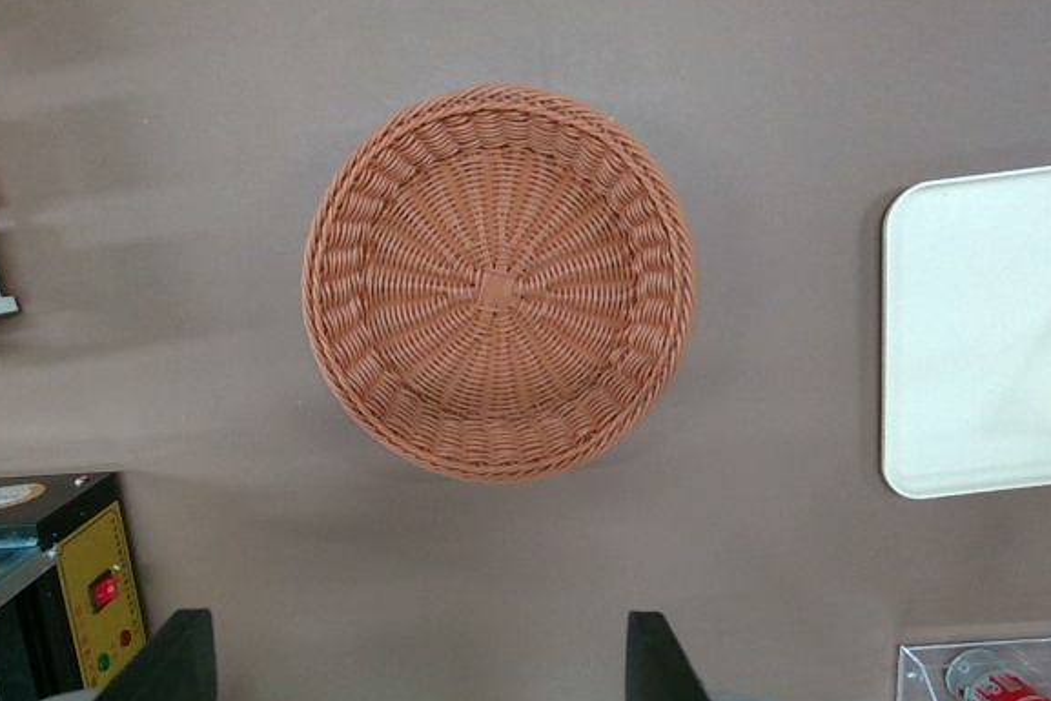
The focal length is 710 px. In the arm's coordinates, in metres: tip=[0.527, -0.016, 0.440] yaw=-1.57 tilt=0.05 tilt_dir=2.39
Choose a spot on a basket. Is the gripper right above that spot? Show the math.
Basket: pixel (499, 272)
Where the gripper would land: (476, 356)
Gap right in the image: about 0.020 m
Gap up in the image: about 0.068 m
Image right, in the arm's axes = (cos(yaw), sin(yaw)) = (cos(-1.57), sin(-1.57)) = (0.001, -1.000)
Image up, in the arm's axes = (-sin(yaw), cos(yaw)) = (1.000, 0.001)
Move = gap right * image right + gap up * image up = 0.020 * (0.001, -1.000) + 0.068 * (1.000, 0.001) = (0.068, -0.020) m
Goal = tip + move = (0.527, -0.016) + (0.068, -0.020) = (0.595, -0.036) m
Length of the move = sqrt(0.068^2 + (-0.020)^2) = 0.071 m
Lined up (within 0.02 m)? 0.071 >= 0.02, so no
